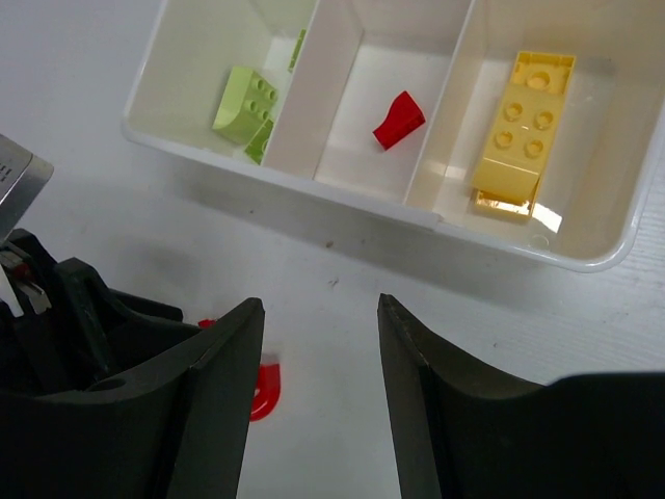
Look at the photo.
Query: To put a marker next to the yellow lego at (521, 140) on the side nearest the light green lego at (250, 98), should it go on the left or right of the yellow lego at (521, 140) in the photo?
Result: left
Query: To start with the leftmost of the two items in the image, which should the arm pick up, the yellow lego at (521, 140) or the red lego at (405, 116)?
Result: the red lego
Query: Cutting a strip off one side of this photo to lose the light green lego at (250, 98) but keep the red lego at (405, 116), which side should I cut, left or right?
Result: left
